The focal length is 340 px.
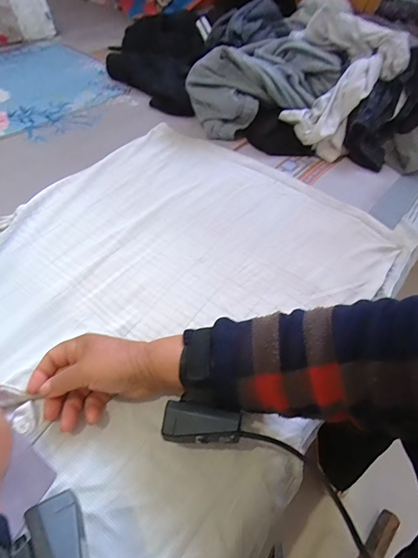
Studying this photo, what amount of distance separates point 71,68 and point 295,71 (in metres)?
0.601

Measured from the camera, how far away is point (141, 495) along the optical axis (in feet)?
1.000

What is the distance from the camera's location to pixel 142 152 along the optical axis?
661mm

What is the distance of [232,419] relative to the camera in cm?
29.7

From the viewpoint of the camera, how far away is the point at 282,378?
282mm

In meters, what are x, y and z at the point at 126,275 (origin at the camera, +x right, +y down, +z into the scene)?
(-0.111, -0.005, 0.455)

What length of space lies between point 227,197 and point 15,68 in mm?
726

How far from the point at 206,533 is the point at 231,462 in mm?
62

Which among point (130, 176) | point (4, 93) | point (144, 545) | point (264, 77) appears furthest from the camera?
point (4, 93)

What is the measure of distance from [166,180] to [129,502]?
48.3 cm

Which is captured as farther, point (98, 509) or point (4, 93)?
point (4, 93)

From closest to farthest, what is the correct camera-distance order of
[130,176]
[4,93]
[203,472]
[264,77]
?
[203,472] < [130,176] < [264,77] < [4,93]

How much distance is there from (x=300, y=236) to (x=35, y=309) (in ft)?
1.260

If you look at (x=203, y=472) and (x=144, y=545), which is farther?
(x=203, y=472)

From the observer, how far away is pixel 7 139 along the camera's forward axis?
0.663 m

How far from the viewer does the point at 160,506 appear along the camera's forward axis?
304mm

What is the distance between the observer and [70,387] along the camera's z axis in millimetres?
321

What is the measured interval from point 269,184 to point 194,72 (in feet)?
0.978

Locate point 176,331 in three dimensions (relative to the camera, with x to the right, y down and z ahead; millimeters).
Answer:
(-39, 63, 412)

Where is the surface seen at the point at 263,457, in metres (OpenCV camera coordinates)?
(0.056, 0.182, 0.348)

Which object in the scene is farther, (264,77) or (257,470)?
(264,77)

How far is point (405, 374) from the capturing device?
234 mm

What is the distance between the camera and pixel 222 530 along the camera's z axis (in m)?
0.314
